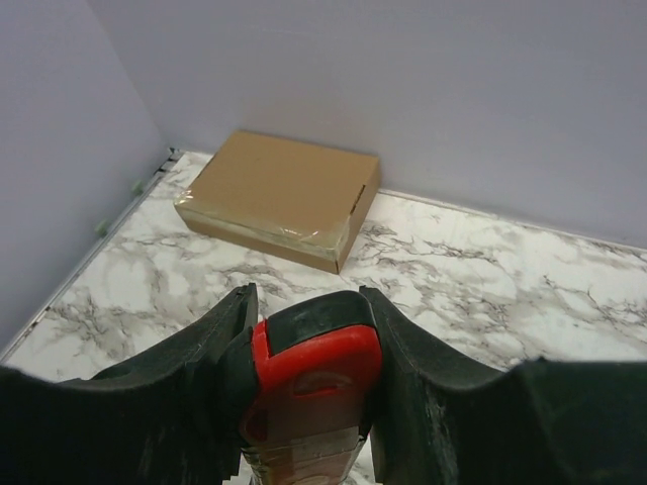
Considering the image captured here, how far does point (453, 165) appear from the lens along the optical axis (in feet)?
1.854

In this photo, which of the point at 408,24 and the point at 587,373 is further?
the point at 408,24

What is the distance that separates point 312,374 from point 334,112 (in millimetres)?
539

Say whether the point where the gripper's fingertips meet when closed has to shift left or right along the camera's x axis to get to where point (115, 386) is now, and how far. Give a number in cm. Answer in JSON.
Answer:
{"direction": "left", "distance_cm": 2.6}

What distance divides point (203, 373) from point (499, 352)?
0.464 m

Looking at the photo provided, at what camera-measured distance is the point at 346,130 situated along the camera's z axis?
1.949ft

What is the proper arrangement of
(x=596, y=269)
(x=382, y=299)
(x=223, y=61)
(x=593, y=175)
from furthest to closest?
(x=223, y=61)
(x=596, y=269)
(x=593, y=175)
(x=382, y=299)

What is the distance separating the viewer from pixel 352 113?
56.7 centimetres

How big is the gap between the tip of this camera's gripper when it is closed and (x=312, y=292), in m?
0.402

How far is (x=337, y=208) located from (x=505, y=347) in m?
0.277

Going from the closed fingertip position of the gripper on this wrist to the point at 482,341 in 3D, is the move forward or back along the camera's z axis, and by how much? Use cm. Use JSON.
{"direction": "forward", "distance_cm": 33.3}

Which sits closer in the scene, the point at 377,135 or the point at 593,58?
the point at 593,58

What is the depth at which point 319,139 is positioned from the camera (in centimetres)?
62.9

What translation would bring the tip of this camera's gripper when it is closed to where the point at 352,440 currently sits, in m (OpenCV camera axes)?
(0.013, 0.038, -0.033)

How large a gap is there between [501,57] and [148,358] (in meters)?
0.472

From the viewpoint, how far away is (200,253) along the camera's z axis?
610 millimetres

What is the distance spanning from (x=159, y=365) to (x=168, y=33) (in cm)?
63.1

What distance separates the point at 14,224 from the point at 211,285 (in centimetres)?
29.3

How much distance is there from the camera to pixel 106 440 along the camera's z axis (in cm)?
5.3

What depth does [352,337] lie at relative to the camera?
3.32 inches

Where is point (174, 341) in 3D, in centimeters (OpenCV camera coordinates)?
(-3.6, 2.3, 9.3)

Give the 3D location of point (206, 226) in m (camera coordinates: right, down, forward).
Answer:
(-0.182, -0.028, 0.603)

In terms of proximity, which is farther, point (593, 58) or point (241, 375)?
point (593, 58)

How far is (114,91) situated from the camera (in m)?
0.656

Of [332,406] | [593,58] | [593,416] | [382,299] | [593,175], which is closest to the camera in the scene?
[593,416]

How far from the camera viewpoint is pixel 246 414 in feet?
0.300

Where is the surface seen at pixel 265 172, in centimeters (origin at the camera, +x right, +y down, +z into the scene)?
(-9.4, -11.2, 60.9)
